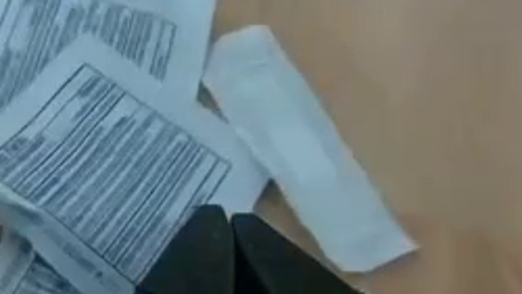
Which side of the white paper packet seen at 107,167 do I nudge, left or right, so it ends up closer to the middle of the image?
Answer:
left
If the frame were rotated by two half-turns, where would the plain narrow oblong packet seen at 305,149 sit relative to the white paper packet seen at 107,167, right or left?
Answer:
right
